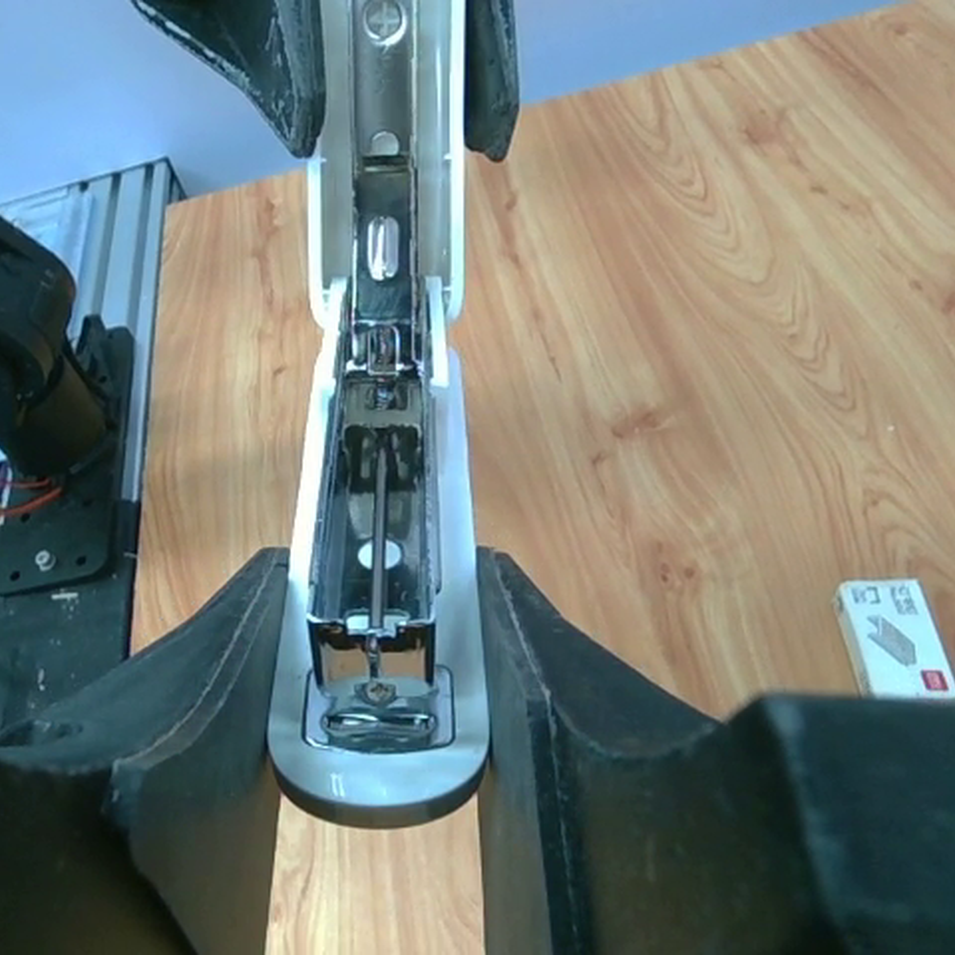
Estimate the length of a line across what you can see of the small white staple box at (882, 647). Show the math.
True size ≈ 3.5 cm
Edge pixels: (852, 658), (935, 630)
Apparent size = √((935 − 852)² + (658 − 630)²) = 88 px
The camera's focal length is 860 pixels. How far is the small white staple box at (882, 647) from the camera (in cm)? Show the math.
Depth = focal length × true size / apparent size = 860 × 3.5 / 88 = 34.2 cm
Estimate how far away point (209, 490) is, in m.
0.49
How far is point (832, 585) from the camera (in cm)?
37.6
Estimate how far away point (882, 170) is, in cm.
51.9
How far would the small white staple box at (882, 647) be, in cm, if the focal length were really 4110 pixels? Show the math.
Depth = focal length × true size / apparent size = 4110 × 3.5 / 88 = 163.5 cm
